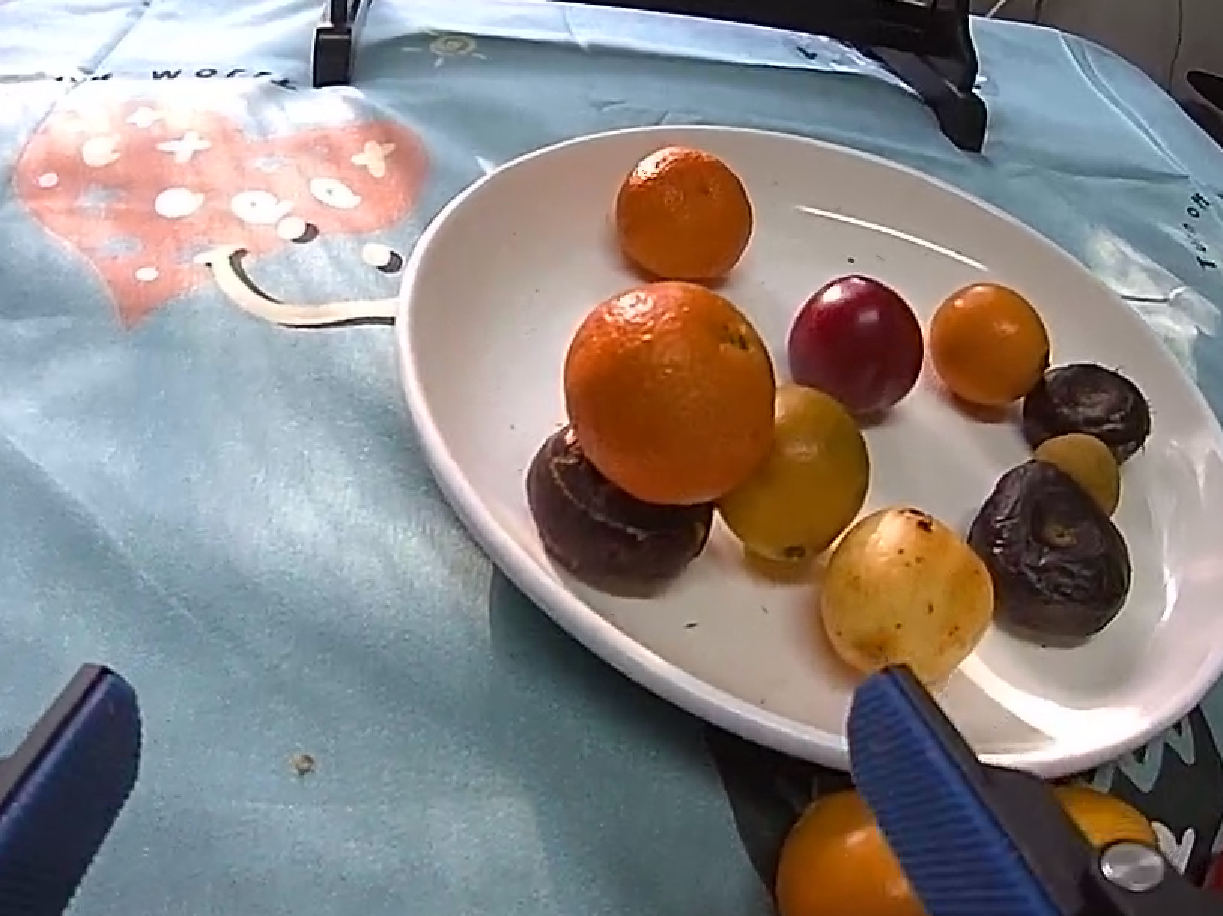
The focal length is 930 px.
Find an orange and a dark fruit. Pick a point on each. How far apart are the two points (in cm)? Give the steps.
Orange: at (670, 378), depth ~ 17.3 cm
Dark fruit: at (620, 540), depth ~ 19.2 cm
Offset across the image ~ 3.4 cm
Depth offset = 19.2 - 17.3 = 1.9 cm
Distance = sqrt(offset across the image**2 + depth offset**2) = sqrt(3.4**2 + 1.9**2) = 3.9 cm
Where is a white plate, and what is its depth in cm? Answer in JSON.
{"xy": [519, 256], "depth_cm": 28.0}
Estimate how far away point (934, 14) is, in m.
0.462
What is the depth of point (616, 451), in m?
0.180
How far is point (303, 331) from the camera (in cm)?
26.4
